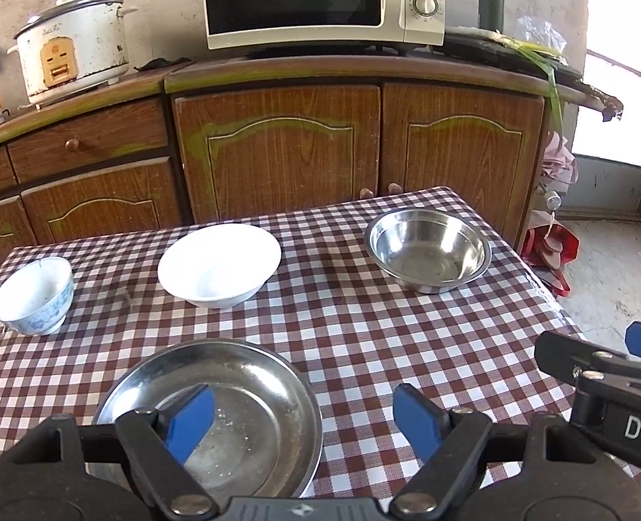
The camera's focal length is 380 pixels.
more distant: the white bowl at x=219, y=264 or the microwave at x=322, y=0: microwave
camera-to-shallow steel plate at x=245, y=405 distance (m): 0.332
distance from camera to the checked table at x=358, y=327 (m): 0.426
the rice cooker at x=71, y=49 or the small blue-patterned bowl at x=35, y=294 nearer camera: small blue-patterned bowl
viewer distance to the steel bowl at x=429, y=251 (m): 0.533
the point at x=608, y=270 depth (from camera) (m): 1.253
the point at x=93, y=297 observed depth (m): 0.473
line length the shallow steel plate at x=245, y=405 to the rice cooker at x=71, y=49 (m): 0.791
